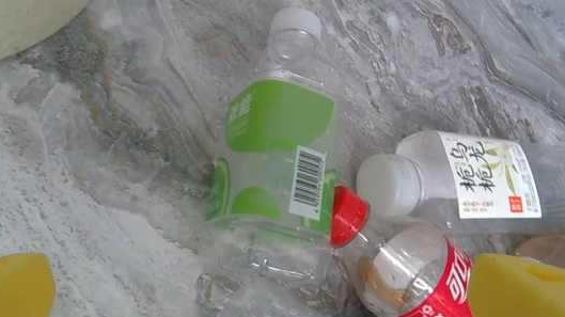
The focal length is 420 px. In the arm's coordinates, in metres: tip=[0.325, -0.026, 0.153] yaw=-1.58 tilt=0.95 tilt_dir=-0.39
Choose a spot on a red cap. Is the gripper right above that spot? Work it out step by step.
Red cap: pixel (351, 210)
Spot straight below the gripper: (133, 289)
Gap right in the picture ≈ 0.106 m
Gap up in the picture ≈ 0.040 m
Picture right, in the arm's axes = (cos(yaw), sin(yaw)) = (cos(-1.58), sin(-1.58)) = (-0.009, -1.000)
Picture up, in the arm's axes = (-sin(yaw), cos(yaw)) = (1.000, -0.009)
Move = gap right × picture right + gap up × picture up = 0.106 × (-0.009, -1.000) + 0.040 × (1.000, -0.009) = (0.039, -0.106) m
New position = tip + move = (0.325, -0.026) + (0.039, -0.106) = (0.364, -0.132) m
Distance to move = √(0.039² + (-0.106)²) = 0.113 m
Lined up (within 0.02 m)? 0.113 ≥ 0.02, so no
